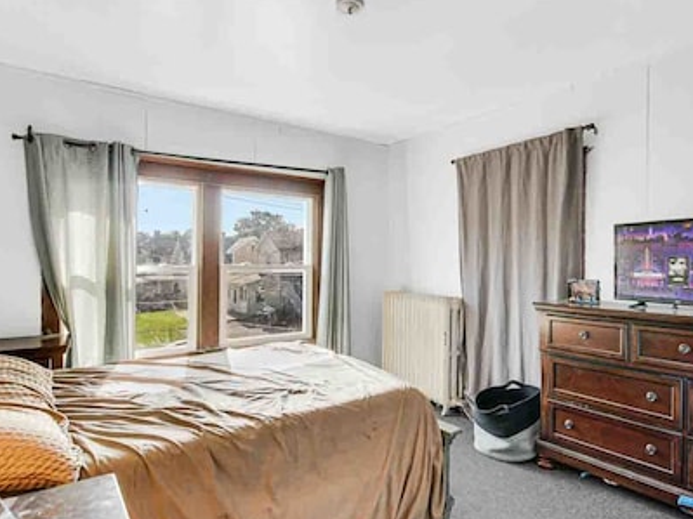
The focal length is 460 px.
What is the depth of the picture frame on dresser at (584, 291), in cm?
285.0
